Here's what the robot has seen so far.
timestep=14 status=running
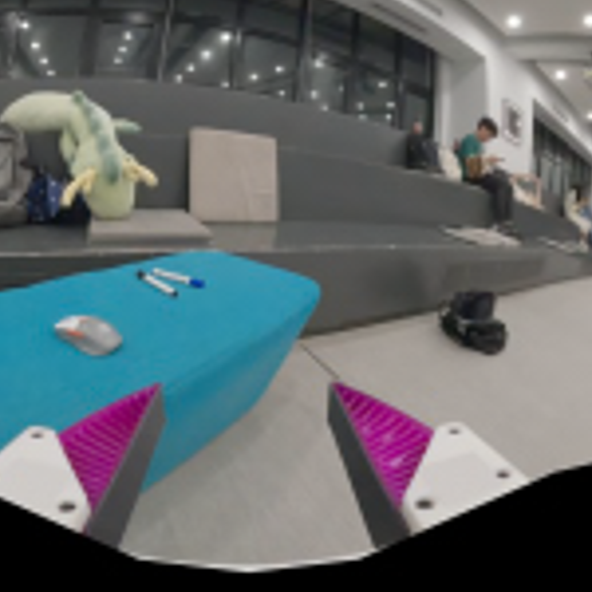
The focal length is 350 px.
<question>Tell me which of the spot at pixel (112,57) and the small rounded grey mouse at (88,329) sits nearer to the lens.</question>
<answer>That would be the small rounded grey mouse at (88,329).</answer>
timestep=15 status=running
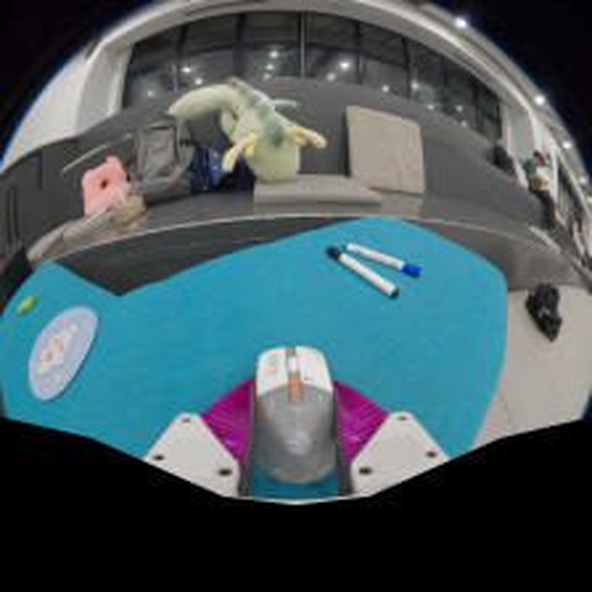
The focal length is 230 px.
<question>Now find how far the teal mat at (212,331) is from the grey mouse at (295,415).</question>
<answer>Roughly 0.17 m in a straight line.</answer>
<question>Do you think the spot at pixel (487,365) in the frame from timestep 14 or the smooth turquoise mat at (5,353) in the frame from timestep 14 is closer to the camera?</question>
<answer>Going with the smooth turquoise mat at (5,353) in the frame from timestep 14.</answer>
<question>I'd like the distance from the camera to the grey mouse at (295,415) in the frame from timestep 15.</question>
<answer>0.11 m from the camera.</answer>
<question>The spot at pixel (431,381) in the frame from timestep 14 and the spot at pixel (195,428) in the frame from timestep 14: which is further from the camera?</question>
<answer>It would be the spot at pixel (431,381) in the frame from timestep 14.</answer>
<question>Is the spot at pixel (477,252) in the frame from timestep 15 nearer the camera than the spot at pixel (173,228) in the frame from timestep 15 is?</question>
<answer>No.</answer>
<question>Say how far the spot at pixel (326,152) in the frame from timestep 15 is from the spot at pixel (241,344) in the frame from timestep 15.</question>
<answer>Around 1.12 m.</answer>
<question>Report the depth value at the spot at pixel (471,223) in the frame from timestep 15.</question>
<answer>Its depth is about 0.74 m.</answer>
